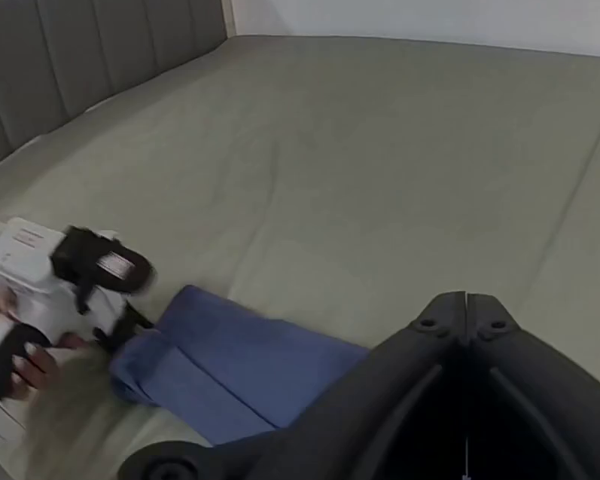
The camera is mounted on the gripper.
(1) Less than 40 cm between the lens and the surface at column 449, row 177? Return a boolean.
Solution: False
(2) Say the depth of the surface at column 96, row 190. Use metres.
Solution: 0.673 m.
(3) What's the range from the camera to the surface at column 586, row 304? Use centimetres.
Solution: 33.5 cm.
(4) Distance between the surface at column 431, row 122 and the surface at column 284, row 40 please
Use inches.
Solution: 28.4 in.
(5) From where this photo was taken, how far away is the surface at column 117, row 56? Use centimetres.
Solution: 102.4 cm.
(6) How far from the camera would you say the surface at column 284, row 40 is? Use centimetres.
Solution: 119.1 cm.
